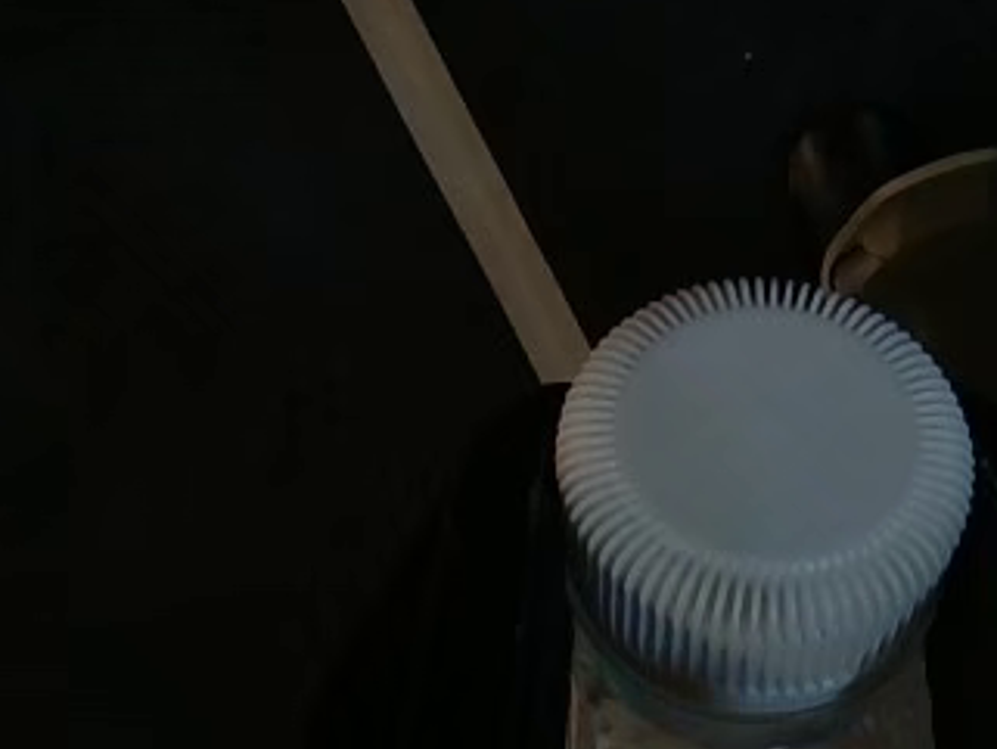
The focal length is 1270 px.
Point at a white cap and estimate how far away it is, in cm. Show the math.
Position in the image: (765, 464)
Opposite edges: (563, 497), (970, 497)
Size in pixels = 970 - 563 = 407 px
Physical size ~ 2.6 cm
Distance = focal length * physical size / size in pixels = 1270 * 2.6 / 407 = 8.1 cm
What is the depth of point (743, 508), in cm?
7.7
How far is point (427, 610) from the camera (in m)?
0.09
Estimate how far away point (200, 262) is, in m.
0.60
